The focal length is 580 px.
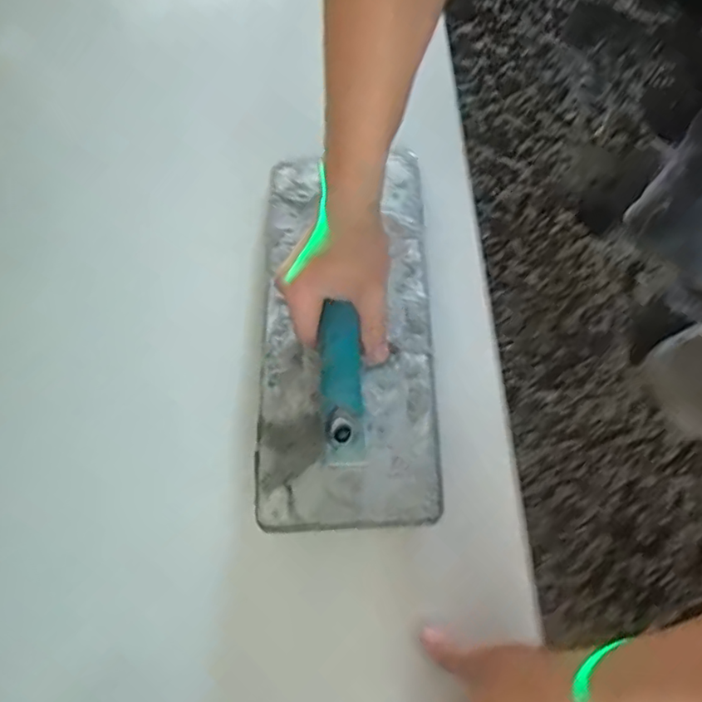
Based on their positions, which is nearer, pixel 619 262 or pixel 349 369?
pixel 349 369

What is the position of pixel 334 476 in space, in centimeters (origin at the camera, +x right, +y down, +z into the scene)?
(-1.2, 9.5, 44.7)

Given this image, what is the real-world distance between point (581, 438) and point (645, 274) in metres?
0.162

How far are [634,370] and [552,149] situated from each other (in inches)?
8.80

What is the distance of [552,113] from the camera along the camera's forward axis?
0.564 metres

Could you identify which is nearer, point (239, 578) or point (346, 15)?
point (346, 15)

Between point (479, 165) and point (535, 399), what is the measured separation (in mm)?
239

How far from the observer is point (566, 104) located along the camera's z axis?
1.865ft

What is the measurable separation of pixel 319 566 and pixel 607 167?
48.8 centimetres

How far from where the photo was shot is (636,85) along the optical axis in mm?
588

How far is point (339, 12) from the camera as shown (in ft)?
1.235

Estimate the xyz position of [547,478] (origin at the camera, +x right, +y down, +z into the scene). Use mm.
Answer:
(160, 104, 471)

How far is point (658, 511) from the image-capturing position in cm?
45.0

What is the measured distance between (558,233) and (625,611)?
311 mm

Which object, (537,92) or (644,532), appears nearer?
(644,532)

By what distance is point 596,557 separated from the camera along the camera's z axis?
0.447m

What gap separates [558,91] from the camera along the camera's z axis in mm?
572

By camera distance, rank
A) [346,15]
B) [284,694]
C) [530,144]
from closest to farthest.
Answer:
[346,15] → [284,694] → [530,144]

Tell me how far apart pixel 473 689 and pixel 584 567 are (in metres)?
0.128

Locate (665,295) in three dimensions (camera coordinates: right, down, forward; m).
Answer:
(0.291, -0.051, 0.523)

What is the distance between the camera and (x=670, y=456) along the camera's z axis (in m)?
0.471

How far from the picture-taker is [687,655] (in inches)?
11.10

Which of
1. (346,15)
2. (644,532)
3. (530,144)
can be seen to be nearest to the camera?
(346,15)
